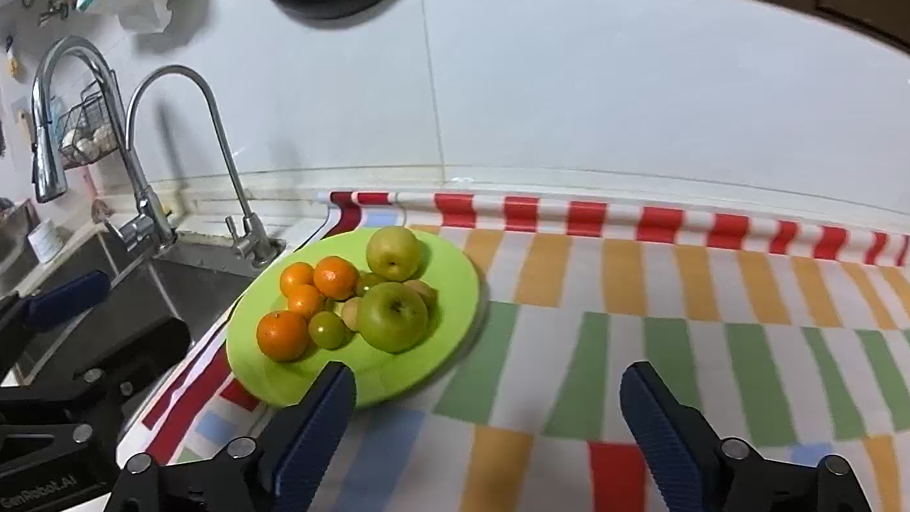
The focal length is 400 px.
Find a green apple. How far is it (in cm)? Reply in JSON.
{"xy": [390, 316], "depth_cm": 26.0}
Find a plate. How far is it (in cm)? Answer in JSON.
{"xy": [383, 374], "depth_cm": 25.3}
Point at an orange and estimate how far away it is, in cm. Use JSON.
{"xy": [336, 274], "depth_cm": 31.3}
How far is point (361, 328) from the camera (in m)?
0.27
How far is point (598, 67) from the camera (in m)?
0.32
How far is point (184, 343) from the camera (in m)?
0.12
